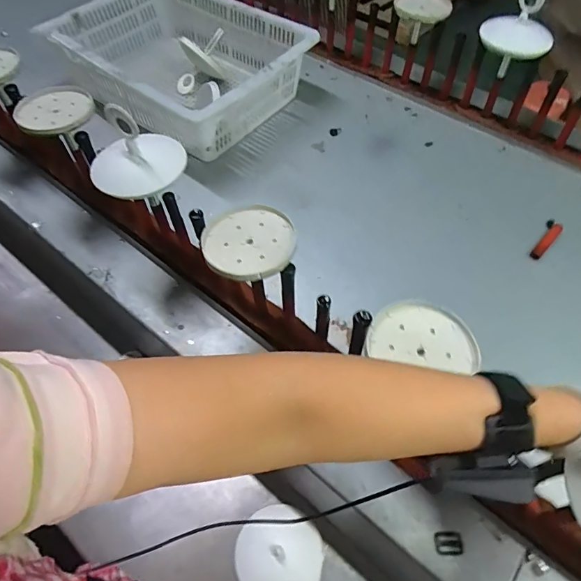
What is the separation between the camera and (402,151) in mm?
873

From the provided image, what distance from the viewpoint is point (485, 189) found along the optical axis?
795mm

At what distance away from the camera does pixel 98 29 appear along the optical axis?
38.17 inches

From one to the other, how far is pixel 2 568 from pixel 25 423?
90 millimetres

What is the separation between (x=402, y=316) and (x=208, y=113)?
20.83 inches

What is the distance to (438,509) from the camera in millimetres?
536

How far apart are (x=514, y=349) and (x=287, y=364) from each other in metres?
0.539

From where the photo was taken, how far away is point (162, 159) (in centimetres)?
58.8

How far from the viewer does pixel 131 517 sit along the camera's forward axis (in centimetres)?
69.5

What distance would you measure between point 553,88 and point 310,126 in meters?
0.459

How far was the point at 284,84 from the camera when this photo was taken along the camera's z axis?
92.1 cm

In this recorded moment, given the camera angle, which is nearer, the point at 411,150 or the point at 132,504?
the point at 132,504

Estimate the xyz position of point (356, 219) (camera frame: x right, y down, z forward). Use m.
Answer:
(0.122, -0.131, 0.806)

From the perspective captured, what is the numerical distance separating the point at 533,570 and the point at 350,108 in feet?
2.818

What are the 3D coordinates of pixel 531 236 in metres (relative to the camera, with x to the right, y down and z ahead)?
(0.415, -0.093, 0.749)

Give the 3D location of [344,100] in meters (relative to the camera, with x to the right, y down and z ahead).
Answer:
(0.121, -0.429, 0.979)

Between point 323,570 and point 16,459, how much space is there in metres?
0.611

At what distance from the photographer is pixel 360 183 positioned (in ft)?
2.747

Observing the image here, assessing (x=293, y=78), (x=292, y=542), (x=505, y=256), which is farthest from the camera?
(x=293, y=78)

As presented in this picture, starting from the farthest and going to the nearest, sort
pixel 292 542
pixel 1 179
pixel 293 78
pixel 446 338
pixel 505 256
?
pixel 293 78 > pixel 1 179 > pixel 505 256 > pixel 292 542 > pixel 446 338

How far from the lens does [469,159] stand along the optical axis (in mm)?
848

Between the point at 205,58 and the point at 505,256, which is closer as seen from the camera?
the point at 505,256

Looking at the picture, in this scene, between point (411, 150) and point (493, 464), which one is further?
point (411, 150)
